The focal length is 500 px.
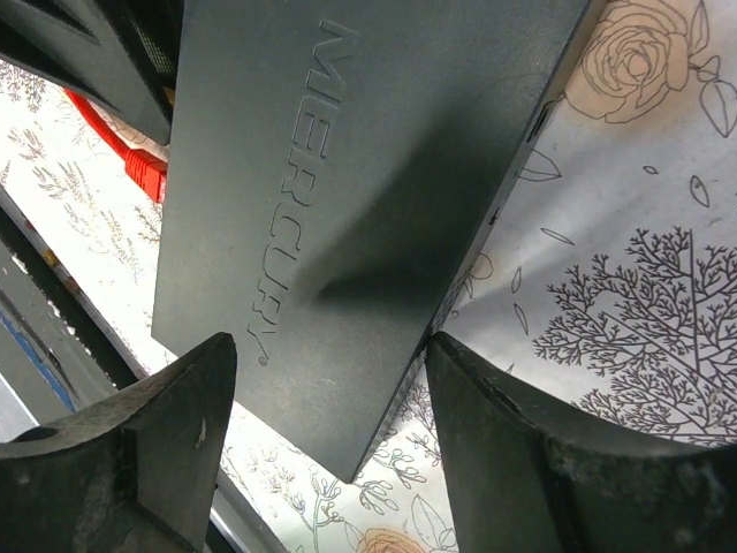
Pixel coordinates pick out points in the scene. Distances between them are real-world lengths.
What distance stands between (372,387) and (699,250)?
0.090m

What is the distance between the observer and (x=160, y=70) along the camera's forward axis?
15.9 centimetres

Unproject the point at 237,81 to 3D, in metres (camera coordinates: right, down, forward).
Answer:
(-0.036, -0.053, 0.134)

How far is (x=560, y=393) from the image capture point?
0.495 feet

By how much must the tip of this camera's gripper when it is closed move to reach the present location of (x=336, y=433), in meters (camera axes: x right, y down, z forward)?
(0.001, 0.032, 0.014)

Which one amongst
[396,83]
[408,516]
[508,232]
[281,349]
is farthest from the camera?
[408,516]

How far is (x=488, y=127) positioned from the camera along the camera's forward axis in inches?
4.26

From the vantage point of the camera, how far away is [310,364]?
0.158m

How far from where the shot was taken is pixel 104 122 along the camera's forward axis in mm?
197

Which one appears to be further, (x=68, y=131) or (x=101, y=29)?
(x=68, y=131)

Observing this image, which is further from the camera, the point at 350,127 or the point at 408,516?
the point at 408,516

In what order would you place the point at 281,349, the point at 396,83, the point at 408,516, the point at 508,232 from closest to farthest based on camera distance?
the point at 396,83 → the point at 508,232 → the point at 281,349 → the point at 408,516

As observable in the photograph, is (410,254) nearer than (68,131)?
Yes

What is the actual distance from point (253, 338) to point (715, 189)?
0.437 ft

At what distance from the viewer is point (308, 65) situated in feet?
0.404

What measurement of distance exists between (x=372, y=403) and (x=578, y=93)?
0.100 m

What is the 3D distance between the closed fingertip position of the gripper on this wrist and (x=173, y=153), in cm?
7.9

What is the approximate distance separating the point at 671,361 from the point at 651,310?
0.015m

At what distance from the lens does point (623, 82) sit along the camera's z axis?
0.117 metres

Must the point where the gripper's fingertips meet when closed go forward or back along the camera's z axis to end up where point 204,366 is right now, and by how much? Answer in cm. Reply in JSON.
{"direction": "back", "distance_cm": 3.7}

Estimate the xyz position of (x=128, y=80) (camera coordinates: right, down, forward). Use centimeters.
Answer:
(-7.2, -5.9, 14.5)

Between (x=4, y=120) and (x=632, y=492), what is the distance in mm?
301

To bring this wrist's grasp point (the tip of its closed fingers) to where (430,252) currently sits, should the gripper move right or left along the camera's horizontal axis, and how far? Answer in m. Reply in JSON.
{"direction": "right", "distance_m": 0.027}

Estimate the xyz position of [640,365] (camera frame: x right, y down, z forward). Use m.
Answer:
(0.072, 0.024, 0.138)

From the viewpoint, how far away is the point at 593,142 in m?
0.124

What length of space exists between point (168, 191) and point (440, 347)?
10.3 centimetres

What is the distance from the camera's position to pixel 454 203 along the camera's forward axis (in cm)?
11.8
